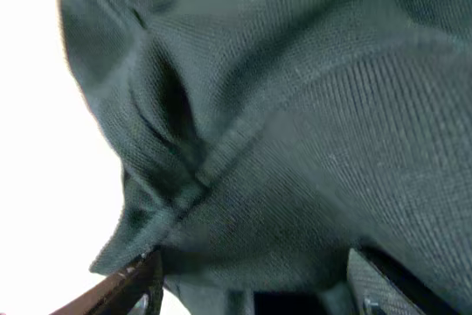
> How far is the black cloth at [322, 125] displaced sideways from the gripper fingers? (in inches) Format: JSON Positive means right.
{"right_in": 0.6}
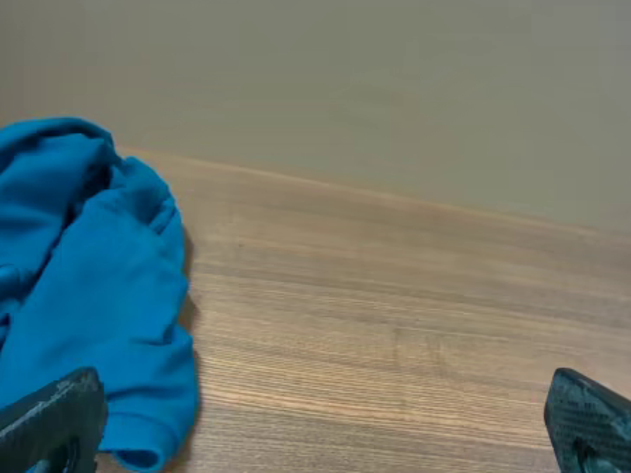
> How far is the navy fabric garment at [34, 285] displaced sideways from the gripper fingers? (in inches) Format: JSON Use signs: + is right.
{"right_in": -7.6}
